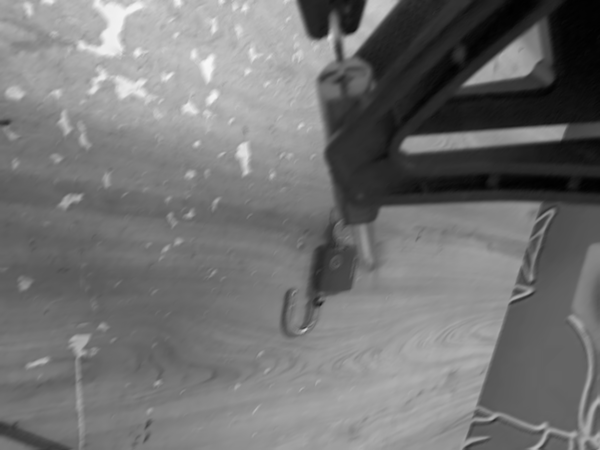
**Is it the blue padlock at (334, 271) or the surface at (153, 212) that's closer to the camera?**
The surface at (153, 212).

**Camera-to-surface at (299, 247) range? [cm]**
Approximately 33.4cm.

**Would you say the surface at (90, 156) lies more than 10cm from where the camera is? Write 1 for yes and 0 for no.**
1

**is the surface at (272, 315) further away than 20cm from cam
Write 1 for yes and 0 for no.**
1

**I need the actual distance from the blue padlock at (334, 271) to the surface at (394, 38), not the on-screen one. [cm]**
Approximately 24.5cm.

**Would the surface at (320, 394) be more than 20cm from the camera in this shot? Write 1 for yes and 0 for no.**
1

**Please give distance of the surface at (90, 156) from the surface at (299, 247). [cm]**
Approximately 15.5cm.

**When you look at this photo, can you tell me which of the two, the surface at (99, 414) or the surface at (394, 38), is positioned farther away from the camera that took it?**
The surface at (99, 414).

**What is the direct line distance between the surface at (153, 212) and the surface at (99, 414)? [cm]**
Approximately 12.1cm.

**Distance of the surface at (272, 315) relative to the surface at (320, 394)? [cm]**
Approximately 10.9cm.

